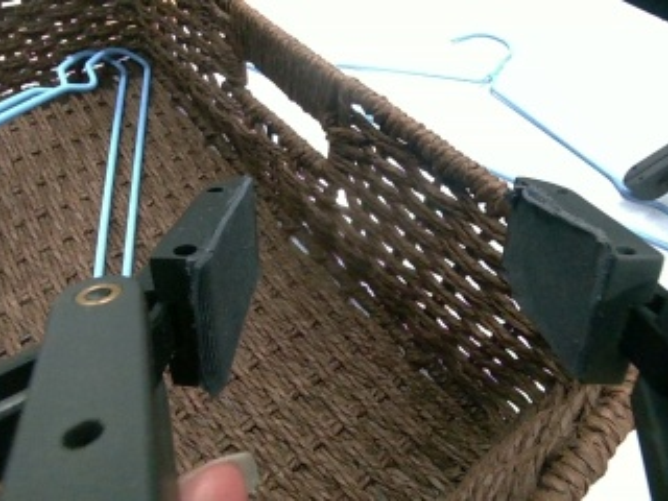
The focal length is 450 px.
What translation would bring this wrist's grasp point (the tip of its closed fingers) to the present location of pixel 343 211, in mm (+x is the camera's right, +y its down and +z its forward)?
(-4, -14, 115)

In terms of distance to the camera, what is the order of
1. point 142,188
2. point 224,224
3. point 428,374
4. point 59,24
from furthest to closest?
point 59,24, point 142,188, point 428,374, point 224,224

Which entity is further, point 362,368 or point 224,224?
point 362,368

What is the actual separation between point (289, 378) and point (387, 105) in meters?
0.134

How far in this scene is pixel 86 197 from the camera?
10.98 inches

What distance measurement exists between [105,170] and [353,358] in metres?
0.199

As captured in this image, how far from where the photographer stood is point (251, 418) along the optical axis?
0.681 feet

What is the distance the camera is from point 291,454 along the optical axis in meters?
0.200

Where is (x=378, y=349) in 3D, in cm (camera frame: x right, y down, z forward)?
(2.3, 5.1, 23.3)

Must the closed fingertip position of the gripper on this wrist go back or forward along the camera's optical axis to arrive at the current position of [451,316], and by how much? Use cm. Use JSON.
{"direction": "forward", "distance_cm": 8.5}

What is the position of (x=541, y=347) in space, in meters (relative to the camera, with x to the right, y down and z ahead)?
(0.075, 0.035, 0.160)

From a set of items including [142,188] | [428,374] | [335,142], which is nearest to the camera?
[335,142]

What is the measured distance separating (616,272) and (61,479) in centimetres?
8.5

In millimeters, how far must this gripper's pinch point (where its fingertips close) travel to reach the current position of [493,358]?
107

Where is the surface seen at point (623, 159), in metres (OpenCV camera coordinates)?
(0.230, -0.072, 0.349)

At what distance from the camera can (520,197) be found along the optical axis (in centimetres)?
10.6

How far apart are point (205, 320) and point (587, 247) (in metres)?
0.072

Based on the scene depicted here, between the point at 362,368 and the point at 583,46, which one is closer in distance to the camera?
the point at 362,368

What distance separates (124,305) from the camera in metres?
0.073

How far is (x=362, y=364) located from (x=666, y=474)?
16.8cm

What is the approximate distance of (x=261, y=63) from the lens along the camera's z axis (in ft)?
0.744

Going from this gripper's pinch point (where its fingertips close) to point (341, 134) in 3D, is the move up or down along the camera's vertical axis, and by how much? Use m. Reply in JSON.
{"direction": "up", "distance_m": 0.047}

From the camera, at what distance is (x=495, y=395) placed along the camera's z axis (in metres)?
0.195

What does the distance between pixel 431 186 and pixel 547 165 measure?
210 mm

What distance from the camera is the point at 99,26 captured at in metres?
0.329

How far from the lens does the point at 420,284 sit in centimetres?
19.9
